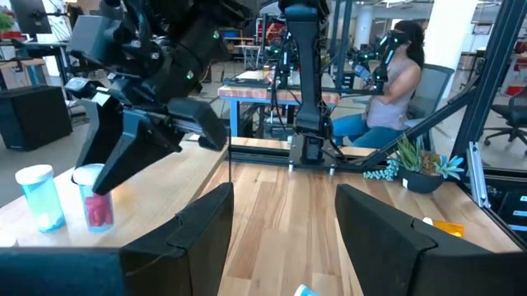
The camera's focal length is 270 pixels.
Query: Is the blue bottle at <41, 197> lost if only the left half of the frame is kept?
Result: no
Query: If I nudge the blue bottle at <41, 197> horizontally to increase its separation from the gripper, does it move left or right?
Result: left
